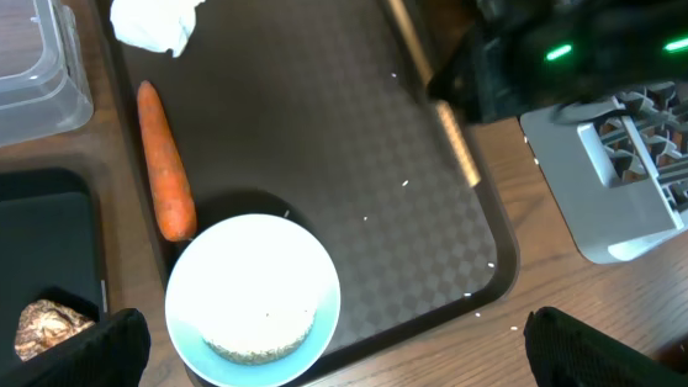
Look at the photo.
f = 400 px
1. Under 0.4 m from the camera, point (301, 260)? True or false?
true
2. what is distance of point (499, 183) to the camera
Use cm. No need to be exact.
40
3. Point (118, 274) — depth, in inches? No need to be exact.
12
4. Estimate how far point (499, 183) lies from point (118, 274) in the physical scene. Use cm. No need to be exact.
35
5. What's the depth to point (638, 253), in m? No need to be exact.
0.39
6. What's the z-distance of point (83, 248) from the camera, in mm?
302
